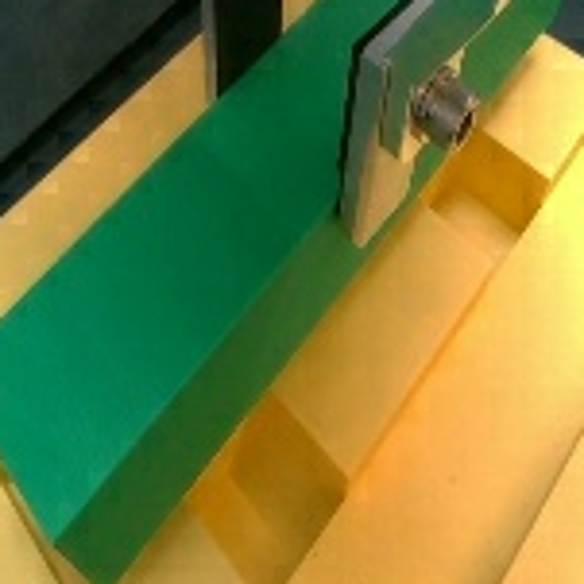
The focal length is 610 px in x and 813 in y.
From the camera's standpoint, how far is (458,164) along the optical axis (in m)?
0.225

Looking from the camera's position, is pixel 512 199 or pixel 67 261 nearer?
pixel 67 261

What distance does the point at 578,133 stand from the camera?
0.209 meters

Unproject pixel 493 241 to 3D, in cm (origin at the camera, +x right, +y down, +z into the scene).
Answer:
(7.2, -1.4, 22.0)

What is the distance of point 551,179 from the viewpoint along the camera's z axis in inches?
7.93

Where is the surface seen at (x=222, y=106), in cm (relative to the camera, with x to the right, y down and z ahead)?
(-1.7, -3.4, 14.8)

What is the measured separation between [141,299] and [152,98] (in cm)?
11.2

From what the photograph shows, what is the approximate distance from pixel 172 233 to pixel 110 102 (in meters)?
0.187

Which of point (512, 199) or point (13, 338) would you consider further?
point (512, 199)

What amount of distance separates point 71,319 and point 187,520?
0.185ft

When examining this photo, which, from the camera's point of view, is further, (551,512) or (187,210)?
(551,512)

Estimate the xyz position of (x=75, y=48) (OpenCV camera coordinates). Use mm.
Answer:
(-108, -91, 292)

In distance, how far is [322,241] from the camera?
0.141m

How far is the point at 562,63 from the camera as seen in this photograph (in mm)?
222

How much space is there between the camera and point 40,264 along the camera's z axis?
0.192 meters

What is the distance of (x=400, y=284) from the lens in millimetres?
186

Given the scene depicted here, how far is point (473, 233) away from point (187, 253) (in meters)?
0.126

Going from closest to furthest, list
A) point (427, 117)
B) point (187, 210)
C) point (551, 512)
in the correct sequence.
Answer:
point (427, 117)
point (187, 210)
point (551, 512)

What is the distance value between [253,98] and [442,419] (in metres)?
0.087

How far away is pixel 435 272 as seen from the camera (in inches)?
7.38

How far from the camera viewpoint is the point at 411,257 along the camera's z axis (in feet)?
0.624

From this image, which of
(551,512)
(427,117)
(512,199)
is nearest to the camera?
(427,117)

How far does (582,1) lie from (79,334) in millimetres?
299
